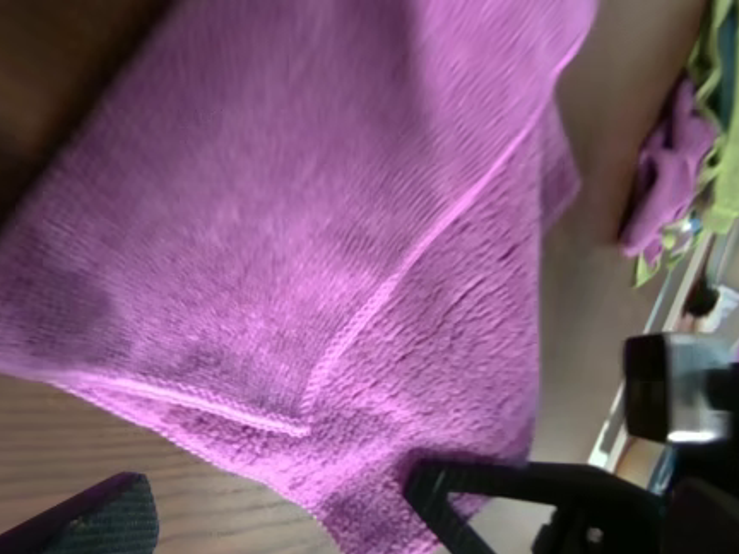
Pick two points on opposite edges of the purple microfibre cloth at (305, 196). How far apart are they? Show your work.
Physical size: about 13.6 cm
Edges: (111, 88), (535, 324)
Size in the image = sqrt((535 - 111)^2 + (324 - 88)^2) = 485 px
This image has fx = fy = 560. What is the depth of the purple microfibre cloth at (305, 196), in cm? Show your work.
Depth = focal length * physical size / size in the image = 560 * 13.6 / 485 = 15.7 cm
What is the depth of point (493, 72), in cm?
15.4
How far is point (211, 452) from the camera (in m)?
0.17
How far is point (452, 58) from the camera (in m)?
0.15
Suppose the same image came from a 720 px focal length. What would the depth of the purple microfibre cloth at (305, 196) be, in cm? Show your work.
Depth = focal length * physical size / size in the image = 720 * 13.6 / 485 = 20.2 cm
